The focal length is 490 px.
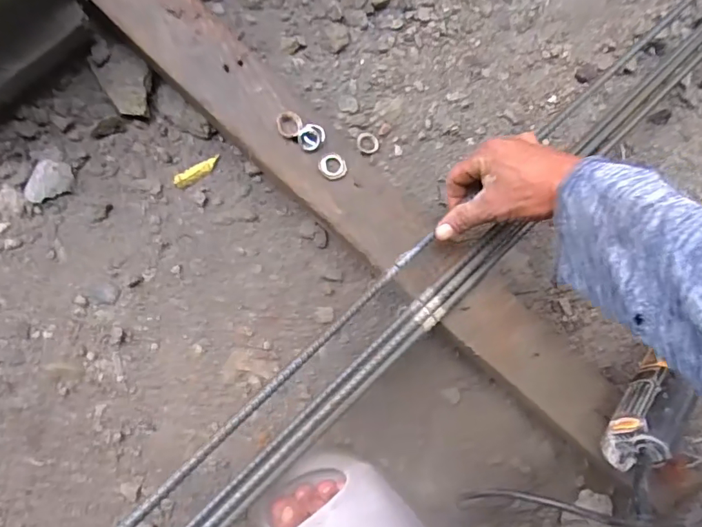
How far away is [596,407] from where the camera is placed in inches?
19.75

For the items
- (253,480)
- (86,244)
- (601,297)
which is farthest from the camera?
(86,244)

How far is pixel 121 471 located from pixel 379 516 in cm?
26.5

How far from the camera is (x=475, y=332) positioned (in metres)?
0.495

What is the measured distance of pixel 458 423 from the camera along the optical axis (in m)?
0.529

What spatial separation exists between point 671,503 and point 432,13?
602 millimetres

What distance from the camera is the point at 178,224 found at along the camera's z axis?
536 millimetres

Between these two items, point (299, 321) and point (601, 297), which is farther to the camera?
point (299, 321)

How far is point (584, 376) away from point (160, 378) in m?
0.443

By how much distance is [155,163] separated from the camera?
54.5cm

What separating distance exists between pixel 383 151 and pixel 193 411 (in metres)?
0.361

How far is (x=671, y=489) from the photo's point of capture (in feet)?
1.643

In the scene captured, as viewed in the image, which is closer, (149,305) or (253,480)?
(253,480)

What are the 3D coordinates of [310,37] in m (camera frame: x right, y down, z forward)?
(-0.048, -0.267, 0.576)

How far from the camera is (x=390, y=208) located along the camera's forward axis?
19.74 inches

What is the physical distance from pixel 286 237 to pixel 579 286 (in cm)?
30.4

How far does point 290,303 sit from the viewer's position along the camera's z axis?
543 millimetres

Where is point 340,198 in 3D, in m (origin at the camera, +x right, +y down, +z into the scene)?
(-0.011, -0.065, 0.493)

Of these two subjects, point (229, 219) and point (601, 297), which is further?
point (229, 219)

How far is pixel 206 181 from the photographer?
1.790 ft

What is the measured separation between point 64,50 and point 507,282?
1.761 ft

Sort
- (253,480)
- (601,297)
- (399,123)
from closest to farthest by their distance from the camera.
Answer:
(601,297) < (253,480) < (399,123)

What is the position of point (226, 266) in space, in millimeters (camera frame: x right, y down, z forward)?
(-137, 3, 537)
